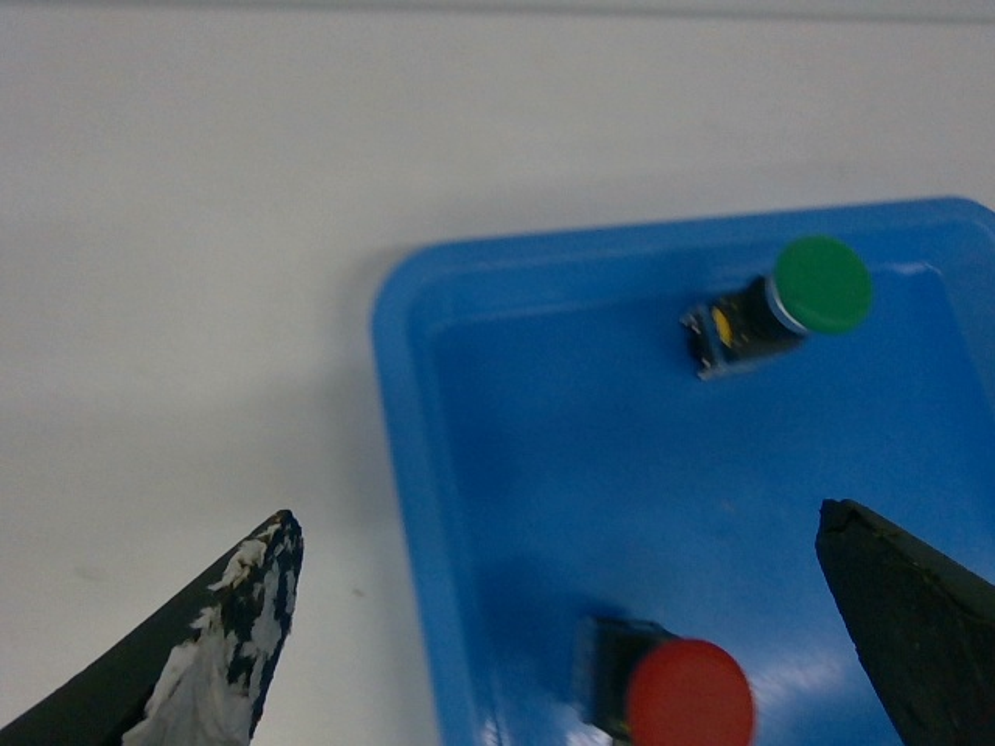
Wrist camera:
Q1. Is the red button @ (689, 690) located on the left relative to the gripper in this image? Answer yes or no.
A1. No.

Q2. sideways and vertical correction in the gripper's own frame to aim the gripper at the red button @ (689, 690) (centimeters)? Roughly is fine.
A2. Right by 4 centimeters, down by 9 centimeters.

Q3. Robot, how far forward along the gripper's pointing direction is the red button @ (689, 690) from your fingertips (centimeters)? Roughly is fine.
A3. 3 centimeters.

